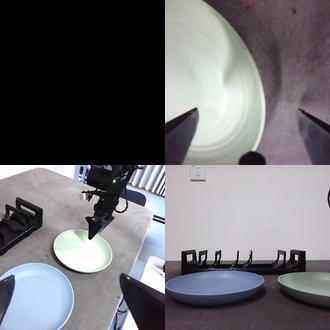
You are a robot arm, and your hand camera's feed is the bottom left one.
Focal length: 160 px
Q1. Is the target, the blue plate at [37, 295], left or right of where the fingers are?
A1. My answer: left.

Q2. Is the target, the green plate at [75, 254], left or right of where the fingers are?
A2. My answer: right.

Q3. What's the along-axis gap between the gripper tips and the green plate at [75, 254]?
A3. Still 37.2 centimetres.

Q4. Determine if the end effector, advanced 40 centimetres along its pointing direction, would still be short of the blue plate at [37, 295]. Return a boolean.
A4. false

